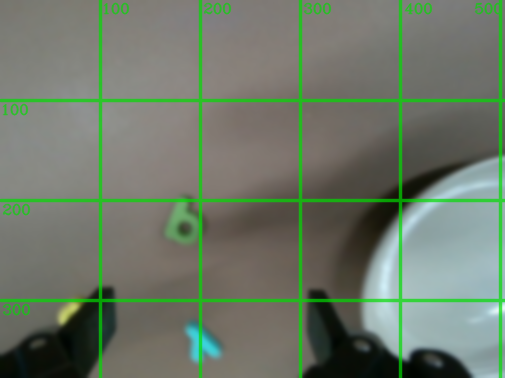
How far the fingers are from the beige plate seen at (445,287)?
Approx. 18.7 centimeters

